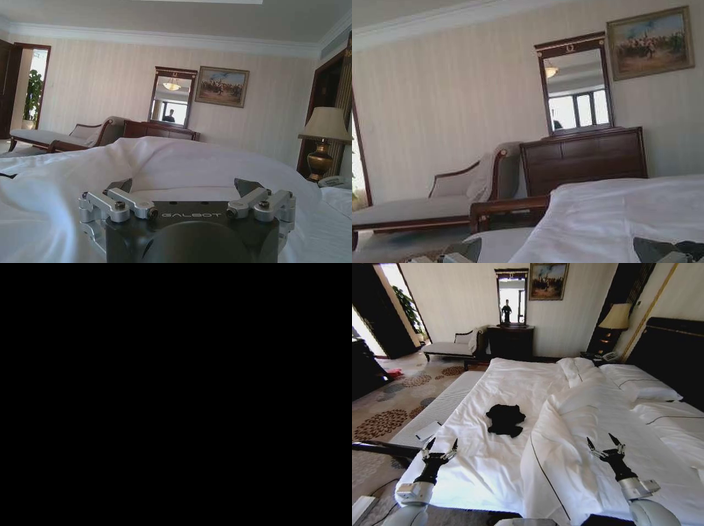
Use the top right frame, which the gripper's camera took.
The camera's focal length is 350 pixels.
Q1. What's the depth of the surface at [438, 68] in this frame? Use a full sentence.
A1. The distance from the camera to the surface at [438, 68] is 4081 mm.

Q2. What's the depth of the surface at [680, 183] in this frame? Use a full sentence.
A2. The distance from the camera to the surface at [680, 183] is 1356 mm.

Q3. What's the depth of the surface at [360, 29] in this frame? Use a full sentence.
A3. The distance from the camera to the surface at [360, 29] is 4232 mm.

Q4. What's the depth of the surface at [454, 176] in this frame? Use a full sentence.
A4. The distance from the camera to the surface at [454, 176] is 3910 mm.

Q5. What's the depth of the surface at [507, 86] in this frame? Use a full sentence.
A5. The distance from the camera to the surface at [507, 86] is 3899 mm.

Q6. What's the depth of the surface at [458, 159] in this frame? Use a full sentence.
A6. The distance from the camera to the surface at [458, 159] is 4036 mm.

